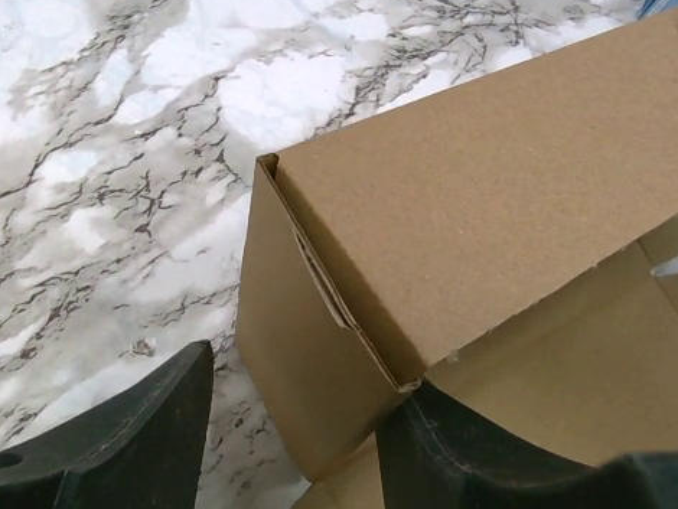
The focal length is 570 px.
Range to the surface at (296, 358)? 13.2 cm
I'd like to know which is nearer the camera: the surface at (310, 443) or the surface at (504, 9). the surface at (310, 443)
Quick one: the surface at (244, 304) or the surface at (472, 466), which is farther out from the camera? the surface at (244, 304)
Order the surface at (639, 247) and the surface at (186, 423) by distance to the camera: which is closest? the surface at (186, 423)
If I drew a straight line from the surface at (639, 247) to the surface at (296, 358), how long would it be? 18.7 cm
